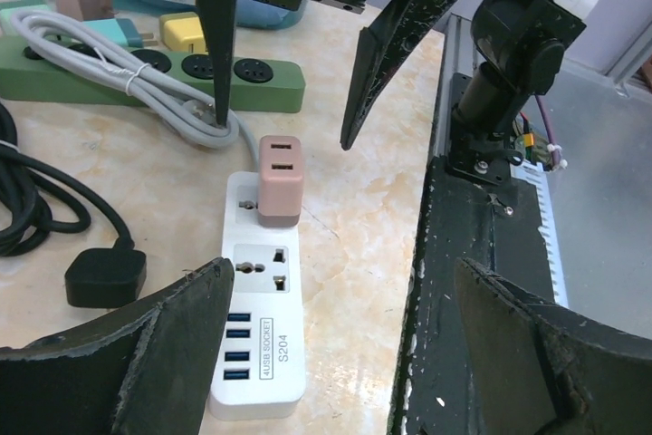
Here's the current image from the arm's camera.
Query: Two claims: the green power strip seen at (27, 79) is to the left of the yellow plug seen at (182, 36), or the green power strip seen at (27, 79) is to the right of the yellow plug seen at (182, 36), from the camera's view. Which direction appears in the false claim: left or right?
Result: right
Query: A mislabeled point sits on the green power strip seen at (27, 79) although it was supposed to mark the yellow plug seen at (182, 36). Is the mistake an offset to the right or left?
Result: left
